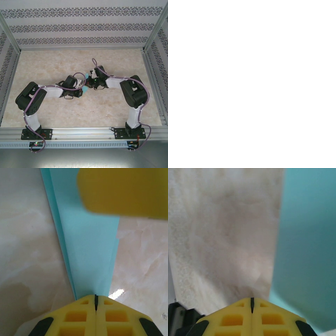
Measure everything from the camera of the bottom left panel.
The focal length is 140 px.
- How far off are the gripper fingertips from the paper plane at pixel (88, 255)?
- Around 33 millimetres, I'd say.
